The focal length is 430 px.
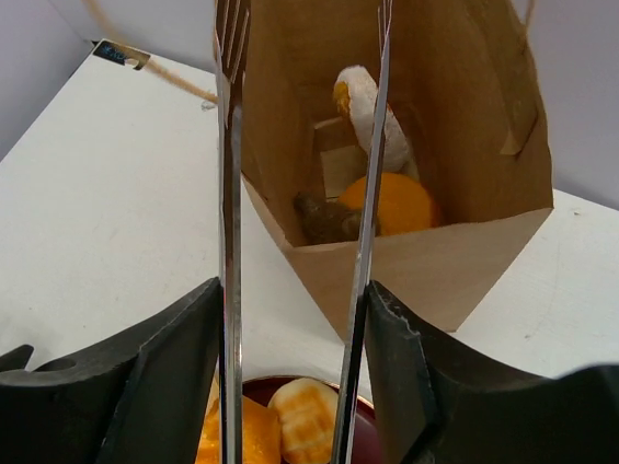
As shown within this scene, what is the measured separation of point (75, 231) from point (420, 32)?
509 mm

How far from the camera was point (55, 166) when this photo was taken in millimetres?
651

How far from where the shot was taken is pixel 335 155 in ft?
1.76

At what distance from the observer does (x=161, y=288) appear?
0.54 metres

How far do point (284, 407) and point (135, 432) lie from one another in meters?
0.35

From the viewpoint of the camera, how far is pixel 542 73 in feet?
1.29

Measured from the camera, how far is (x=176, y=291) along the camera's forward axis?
534mm

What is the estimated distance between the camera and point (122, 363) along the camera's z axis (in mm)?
75

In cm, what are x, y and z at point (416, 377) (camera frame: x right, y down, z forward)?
(1.8, 2.5, 7.2)

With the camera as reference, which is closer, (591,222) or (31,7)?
(591,222)

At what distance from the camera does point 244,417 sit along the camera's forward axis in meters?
0.38

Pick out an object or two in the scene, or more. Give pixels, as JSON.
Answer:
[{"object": "tall brown kraft paper bag", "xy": [477, 104]}]

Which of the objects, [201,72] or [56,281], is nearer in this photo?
[56,281]

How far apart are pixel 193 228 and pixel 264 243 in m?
0.10

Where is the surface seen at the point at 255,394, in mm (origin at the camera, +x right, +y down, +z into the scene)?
(-57, 173, 451)

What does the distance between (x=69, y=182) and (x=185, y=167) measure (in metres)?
0.18

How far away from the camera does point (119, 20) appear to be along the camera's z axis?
2.202 ft

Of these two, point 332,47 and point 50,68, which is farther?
point 50,68
